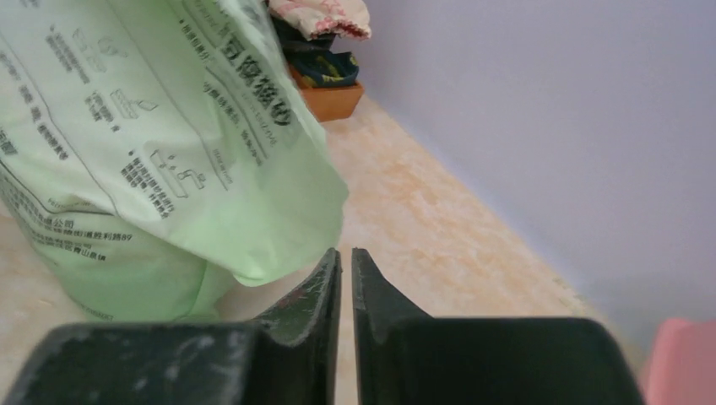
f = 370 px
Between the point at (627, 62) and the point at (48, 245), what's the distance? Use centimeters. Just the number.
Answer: 51.0
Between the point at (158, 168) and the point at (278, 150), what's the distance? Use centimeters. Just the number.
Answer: 5.4
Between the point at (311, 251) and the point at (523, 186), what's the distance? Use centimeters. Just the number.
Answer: 41.0
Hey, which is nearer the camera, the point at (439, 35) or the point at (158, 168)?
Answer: point at (158, 168)
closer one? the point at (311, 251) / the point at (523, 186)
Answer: point at (311, 251)
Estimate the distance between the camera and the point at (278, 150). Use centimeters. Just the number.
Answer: 16.5
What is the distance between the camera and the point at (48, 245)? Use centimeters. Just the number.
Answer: 15.9
